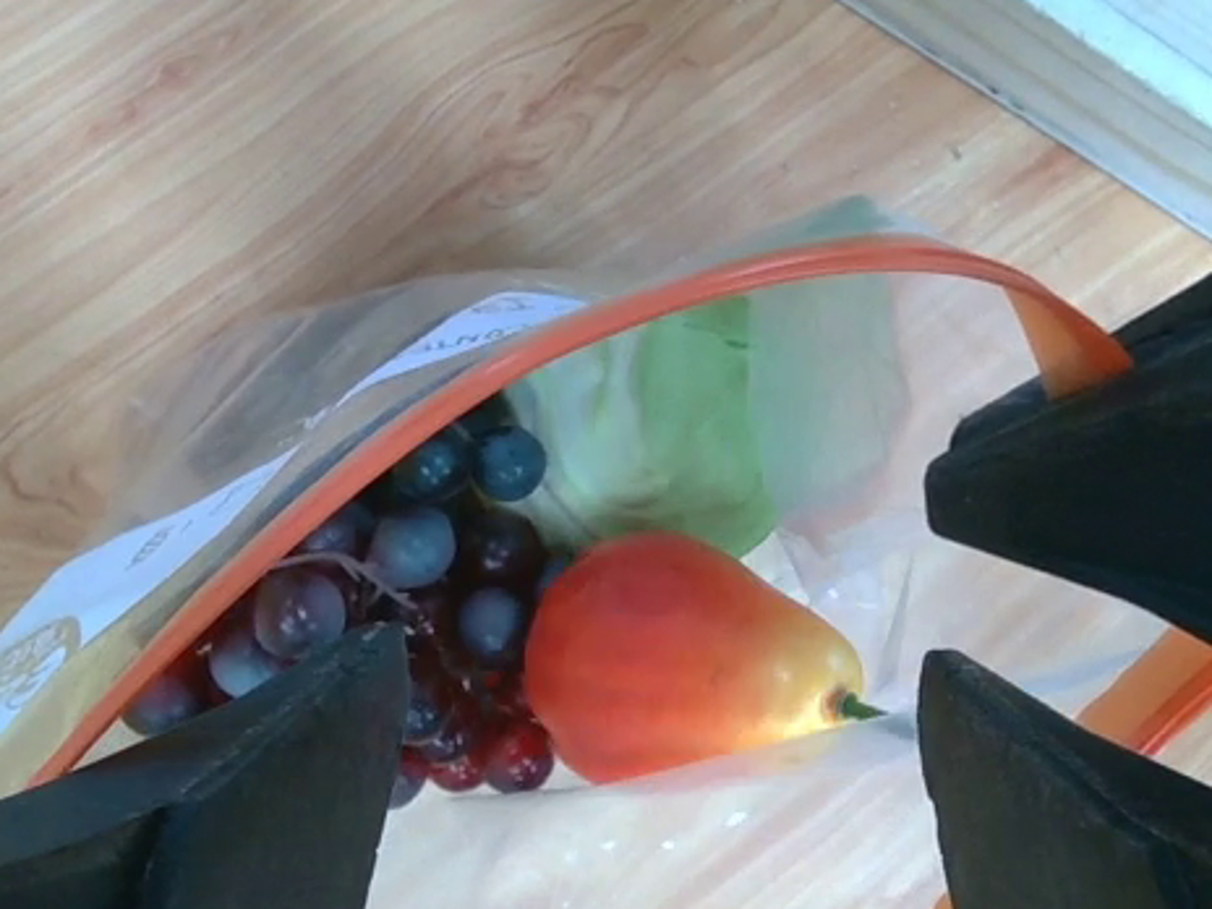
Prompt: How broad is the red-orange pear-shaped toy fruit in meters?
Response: 0.071 m

